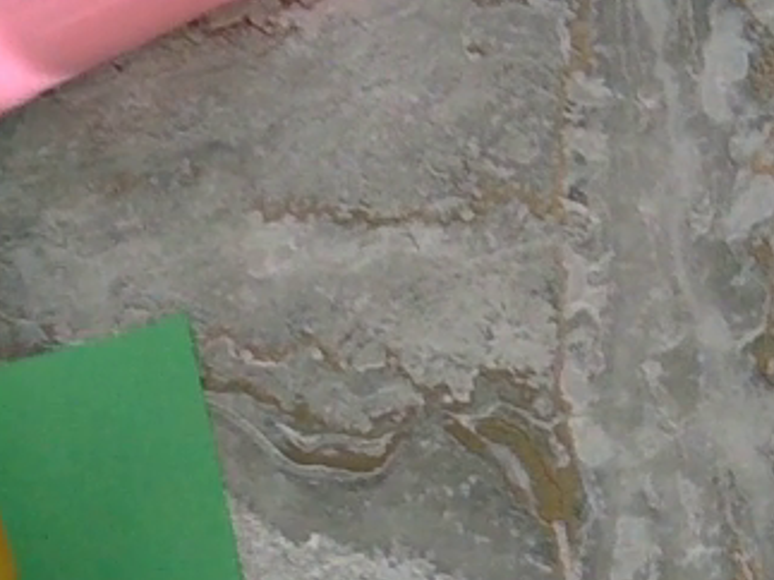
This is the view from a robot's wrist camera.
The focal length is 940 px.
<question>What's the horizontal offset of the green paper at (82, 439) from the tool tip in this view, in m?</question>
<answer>0.098 meters left.</answer>
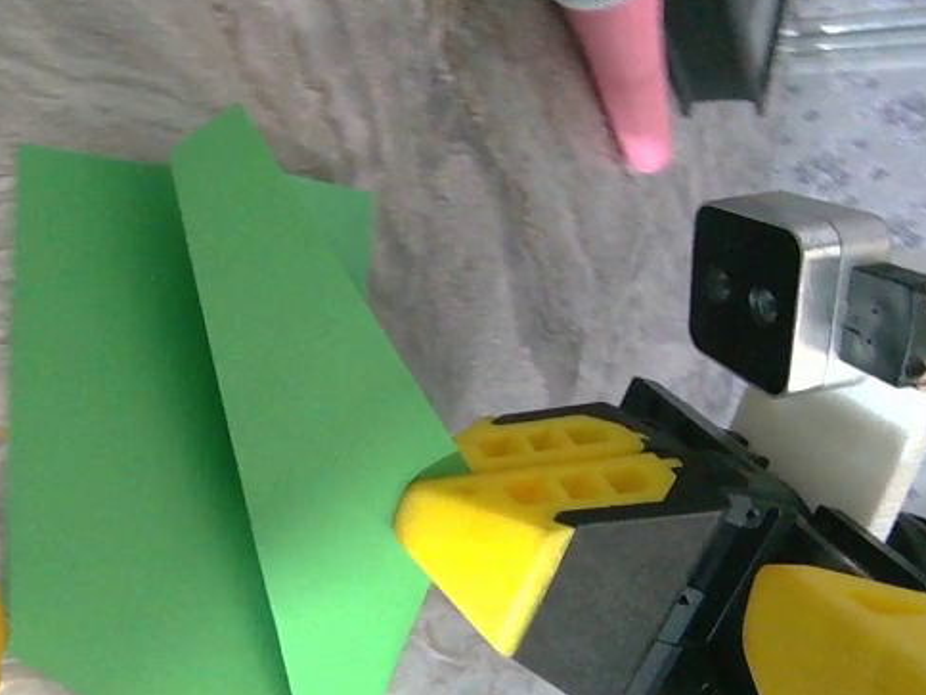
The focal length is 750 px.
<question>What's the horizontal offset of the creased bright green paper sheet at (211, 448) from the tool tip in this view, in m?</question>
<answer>0.037 meters left.</answer>
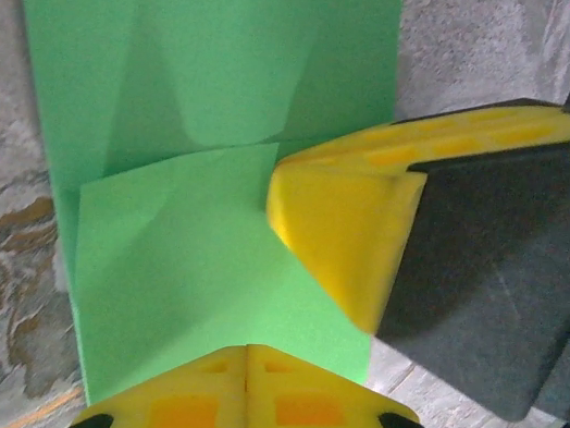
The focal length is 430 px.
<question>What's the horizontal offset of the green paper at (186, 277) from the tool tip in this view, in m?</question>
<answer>0.013 meters left.</answer>
